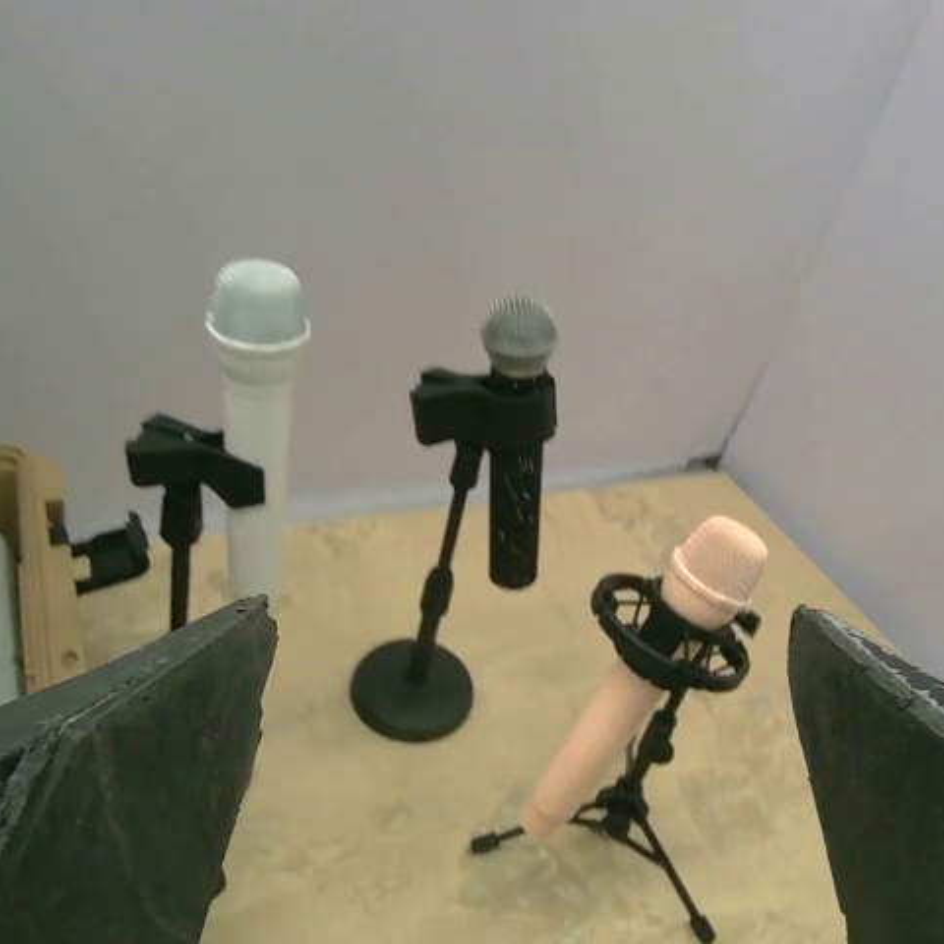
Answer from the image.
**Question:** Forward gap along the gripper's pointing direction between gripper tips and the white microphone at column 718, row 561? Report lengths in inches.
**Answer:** 7.3 in

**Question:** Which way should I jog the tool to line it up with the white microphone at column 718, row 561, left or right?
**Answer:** right

